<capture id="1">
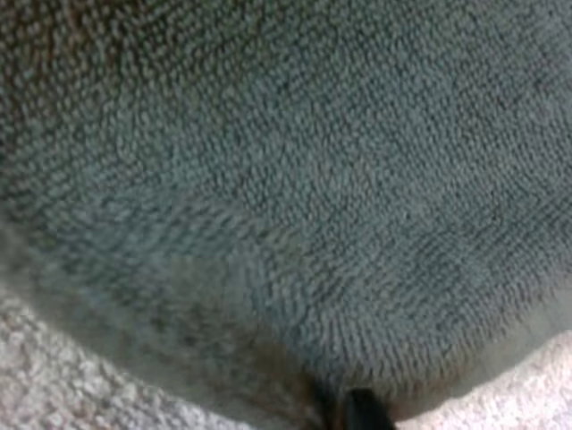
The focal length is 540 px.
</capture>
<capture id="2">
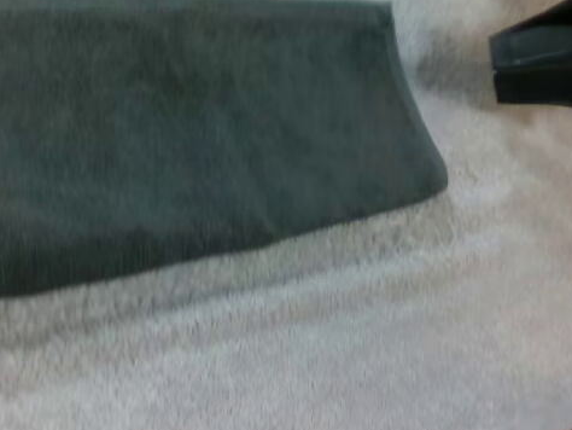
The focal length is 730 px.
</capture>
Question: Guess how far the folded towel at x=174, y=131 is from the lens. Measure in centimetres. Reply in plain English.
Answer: 37.6 cm from the camera.

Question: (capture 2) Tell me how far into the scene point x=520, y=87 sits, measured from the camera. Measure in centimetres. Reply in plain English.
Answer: The camera is 49.0 cm from point x=520, y=87.

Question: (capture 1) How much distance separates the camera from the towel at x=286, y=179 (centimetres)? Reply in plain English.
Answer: Maybe 11.0 cm.

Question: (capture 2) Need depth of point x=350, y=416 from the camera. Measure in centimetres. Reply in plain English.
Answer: Approximately 40.1 cm.

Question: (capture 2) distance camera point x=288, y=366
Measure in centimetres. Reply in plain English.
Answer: Somewhere near 38.3 cm.

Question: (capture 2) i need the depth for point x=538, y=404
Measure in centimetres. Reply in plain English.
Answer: Estimated at 49.8 cm.

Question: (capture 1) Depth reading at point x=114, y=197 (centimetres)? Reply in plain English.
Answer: I'd estimate 9.9 cm.

